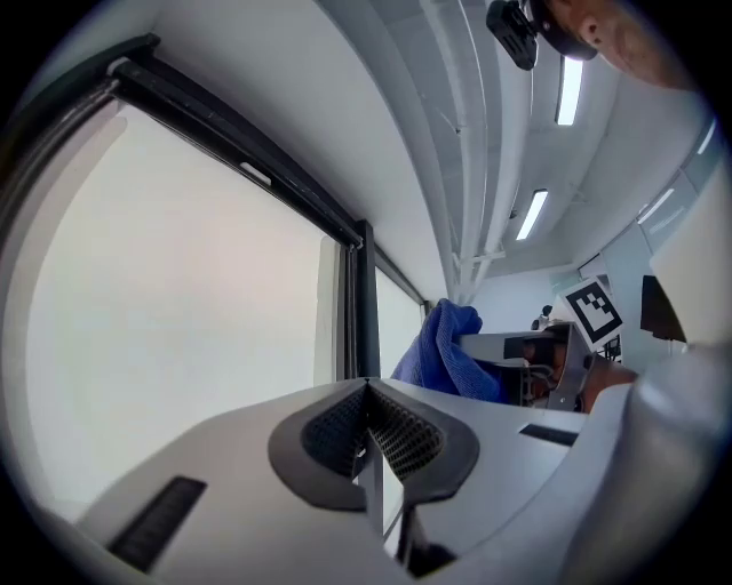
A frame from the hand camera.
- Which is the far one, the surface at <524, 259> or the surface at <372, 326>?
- the surface at <524, 259>
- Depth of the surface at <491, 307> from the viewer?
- 3.12 metres
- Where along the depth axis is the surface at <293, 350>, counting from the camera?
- 0.43 metres
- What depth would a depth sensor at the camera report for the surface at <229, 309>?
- 0.30 metres
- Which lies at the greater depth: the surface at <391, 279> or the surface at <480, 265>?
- the surface at <480, 265>
